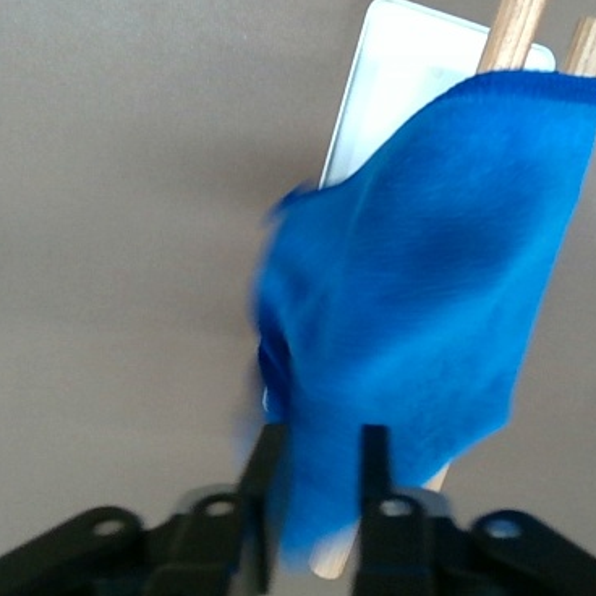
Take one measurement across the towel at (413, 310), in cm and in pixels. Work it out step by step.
Physical span ≈ 8.1 cm
Edge pixels: (259, 262), (527, 347)
Apparent span = √((527 − 259)² + (347 − 262)²) = 281 px
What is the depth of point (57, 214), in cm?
32.8
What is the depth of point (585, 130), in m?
0.160
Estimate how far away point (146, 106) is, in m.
0.321
